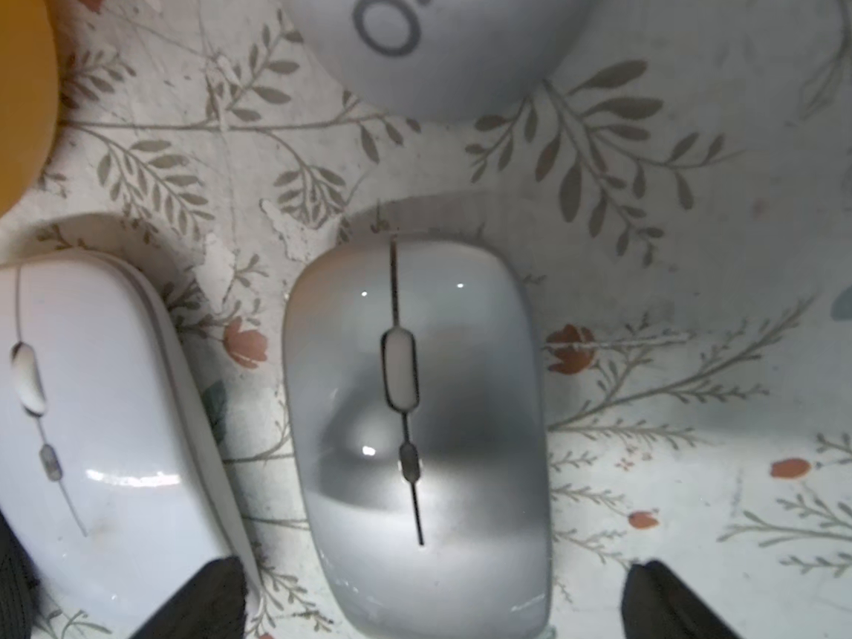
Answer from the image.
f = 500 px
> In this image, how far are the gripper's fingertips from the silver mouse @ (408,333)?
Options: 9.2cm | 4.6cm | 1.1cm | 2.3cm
4.6cm
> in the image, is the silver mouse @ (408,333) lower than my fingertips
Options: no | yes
no
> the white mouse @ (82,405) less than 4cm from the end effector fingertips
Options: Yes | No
No
